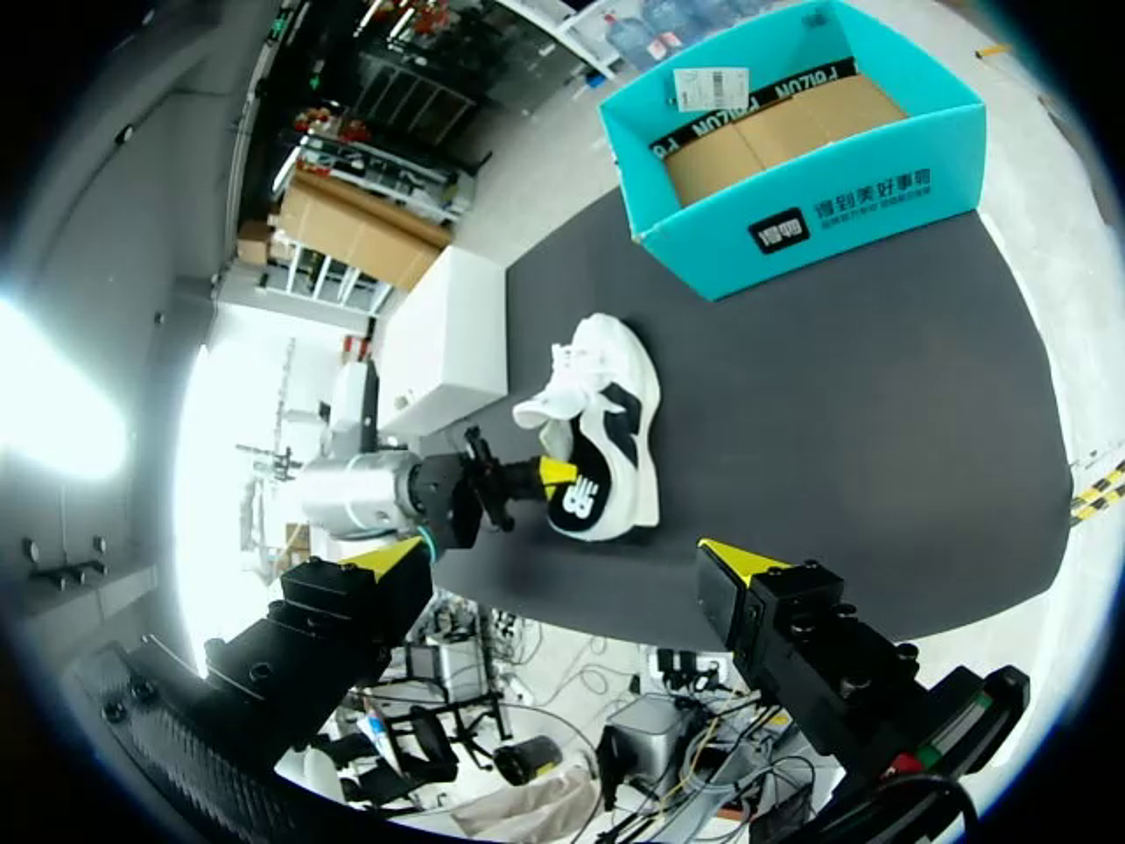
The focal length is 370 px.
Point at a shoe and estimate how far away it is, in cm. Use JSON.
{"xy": [591, 414], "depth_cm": 40.8}
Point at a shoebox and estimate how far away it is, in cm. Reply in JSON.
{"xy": [798, 139], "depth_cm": 31.7}
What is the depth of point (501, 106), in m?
3.33
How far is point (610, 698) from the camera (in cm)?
122.9
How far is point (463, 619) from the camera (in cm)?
189.8
